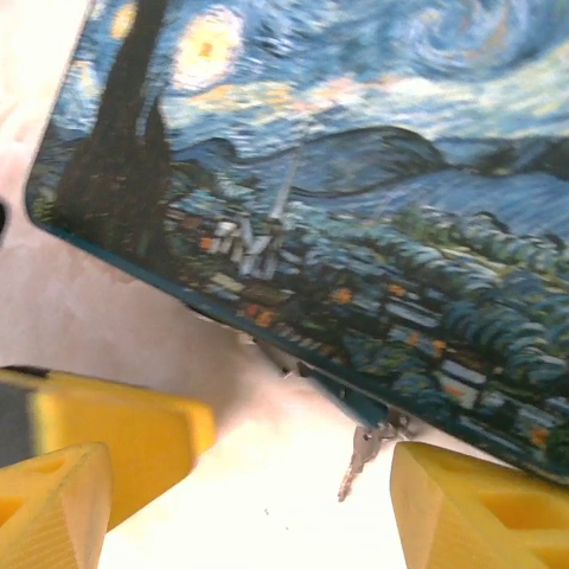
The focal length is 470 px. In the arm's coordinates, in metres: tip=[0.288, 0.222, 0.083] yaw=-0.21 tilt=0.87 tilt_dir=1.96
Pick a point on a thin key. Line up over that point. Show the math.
Thin key: pixel (369, 439)
Going straight down, the gripper lands at: (374, 439)
Gap right in the image: about -0.002 m
Gap up in the image: about 0.000 m
Image right, in the arm's axes = (cos(yaw), sin(yaw)) = (cos(-0.21), sin(-0.21)) = (0.978, -0.208)
Image up, in the arm's axes = (-sin(yaw), cos(yaw)) = (0.208, 0.978)
Move = gap right * image right + gap up * image up = -0.002 * (0.978, -0.208) + 0.000 * (0.208, 0.978) = (-0.002, 0.000) m
Goal = tip + move = (0.288, 0.222) + (-0.002, 0.000) = (0.286, 0.222) m
Length of the move = sqrt((-0.002)^2 + 0.000^2) = 0.002 m
Lined up already (within 0.02 m)? 0.002 < 0.02, so yes
